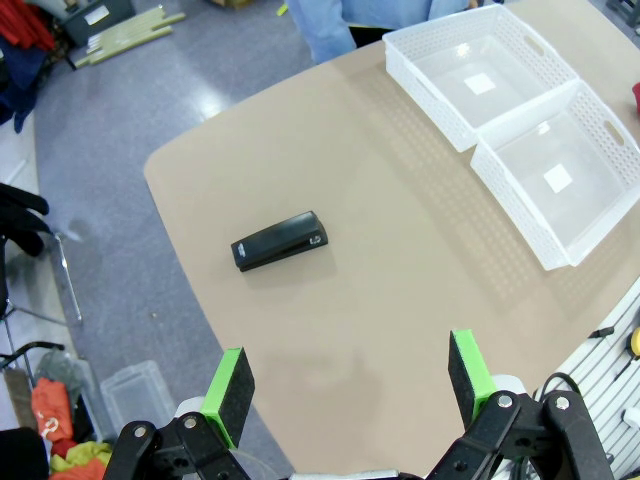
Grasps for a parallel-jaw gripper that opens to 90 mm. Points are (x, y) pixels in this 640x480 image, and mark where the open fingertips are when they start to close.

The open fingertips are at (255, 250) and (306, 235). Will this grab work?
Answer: No

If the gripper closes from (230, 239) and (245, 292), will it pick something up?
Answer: No

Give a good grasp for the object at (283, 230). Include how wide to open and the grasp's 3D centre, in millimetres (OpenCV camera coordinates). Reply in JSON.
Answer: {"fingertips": [[270, 220], [292, 266]], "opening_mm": 68, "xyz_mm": [-50, -3, 453]}

